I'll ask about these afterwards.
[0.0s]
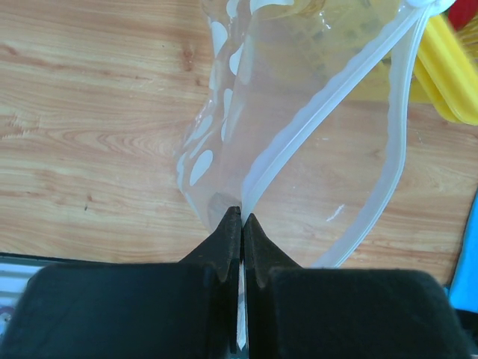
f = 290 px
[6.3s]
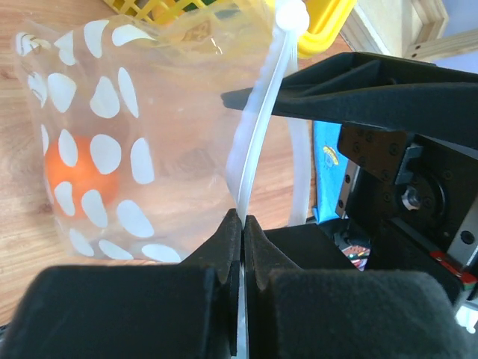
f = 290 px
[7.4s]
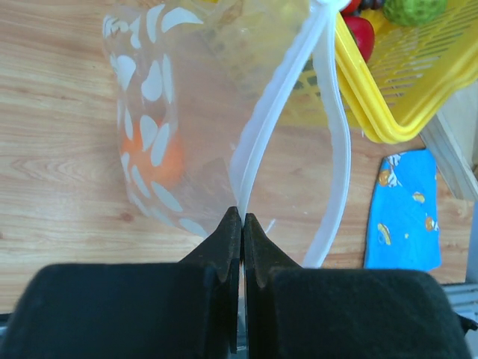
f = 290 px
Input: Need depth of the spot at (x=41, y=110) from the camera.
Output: 32.8 centimeters
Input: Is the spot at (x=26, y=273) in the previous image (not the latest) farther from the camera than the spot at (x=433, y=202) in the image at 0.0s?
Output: No
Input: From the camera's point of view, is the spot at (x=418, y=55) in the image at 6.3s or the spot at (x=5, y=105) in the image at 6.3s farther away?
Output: The spot at (x=418, y=55) in the image at 6.3s
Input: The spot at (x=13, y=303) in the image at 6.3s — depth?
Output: 31.4 centimeters
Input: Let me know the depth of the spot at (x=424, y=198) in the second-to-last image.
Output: 14.9 centimeters
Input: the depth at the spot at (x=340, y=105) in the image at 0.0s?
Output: 39.6 centimeters
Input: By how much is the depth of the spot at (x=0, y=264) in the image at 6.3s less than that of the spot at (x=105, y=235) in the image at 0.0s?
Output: 9.1 centimeters
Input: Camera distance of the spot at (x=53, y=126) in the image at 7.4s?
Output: 33.4 centimeters
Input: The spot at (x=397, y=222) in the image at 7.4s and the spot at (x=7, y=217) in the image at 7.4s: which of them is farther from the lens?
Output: The spot at (x=397, y=222) in the image at 7.4s
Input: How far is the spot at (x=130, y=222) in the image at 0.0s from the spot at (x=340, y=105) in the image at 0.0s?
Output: 32.7 centimeters
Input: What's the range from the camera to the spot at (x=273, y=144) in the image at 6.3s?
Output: 48.6 centimeters
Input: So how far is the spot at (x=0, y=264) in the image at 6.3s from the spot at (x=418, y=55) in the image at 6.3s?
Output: 80.9 centimeters
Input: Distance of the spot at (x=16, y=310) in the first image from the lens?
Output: 3.2 centimeters
